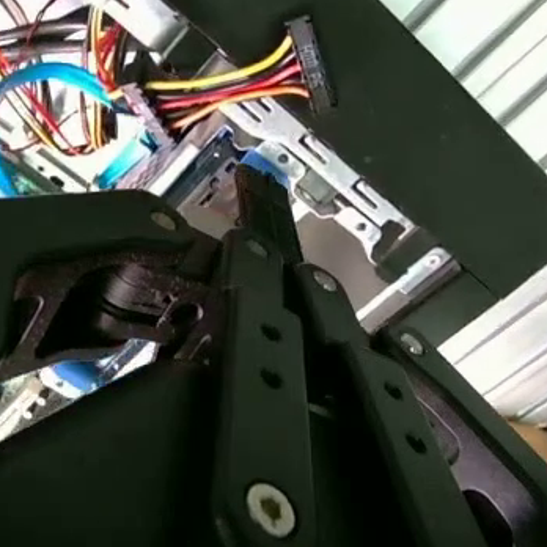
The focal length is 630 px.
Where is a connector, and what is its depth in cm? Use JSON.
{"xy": [301, 30], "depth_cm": 14.8}
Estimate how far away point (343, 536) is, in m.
0.075
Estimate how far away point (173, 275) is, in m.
0.117
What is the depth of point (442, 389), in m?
0.113
